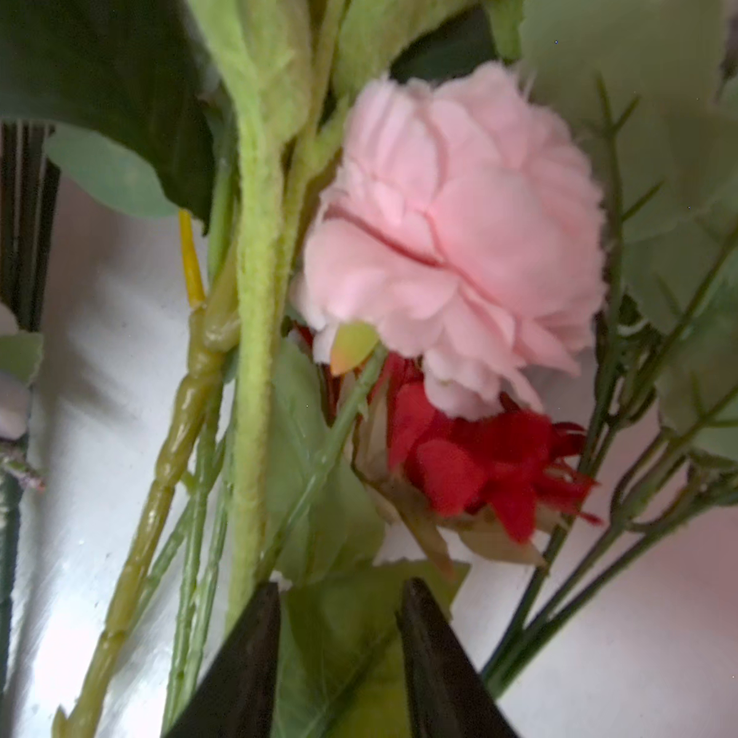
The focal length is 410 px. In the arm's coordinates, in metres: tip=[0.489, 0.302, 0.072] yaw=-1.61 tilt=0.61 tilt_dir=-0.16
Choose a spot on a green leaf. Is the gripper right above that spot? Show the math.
Green leaf: pixel (79, 63)
Spot straight below the gripper: (323, 540)
Gap right in the picture ≈ -0.043 m
Gap up in the picture ≈ 0.089 m
Picture right, in the arm's axes = (cos(yaw), sin(yaw)) = (cos(-1.61), sin(-1.61)) = (-0.039, -0.999)
Picture up, in the arm's axes = (-sin(yaw), cos(yaw)) = (0.999, -0.039)
Move = gap right × picture right + gap up × picture up = -0.043 × (-0.039, -0.999) + 0.089 × (0.999, -0.039) = (0.091, 0.039) m
Goal = tip + move = (0.489, 0.302) + (0.091, 0.039) = (0.580, 0.341) m
Distance to move = √(0.091² + 0.039²) = 0.099 m
Lined up (within 0.02 m)? 0.099 ≥ 0.02, so no
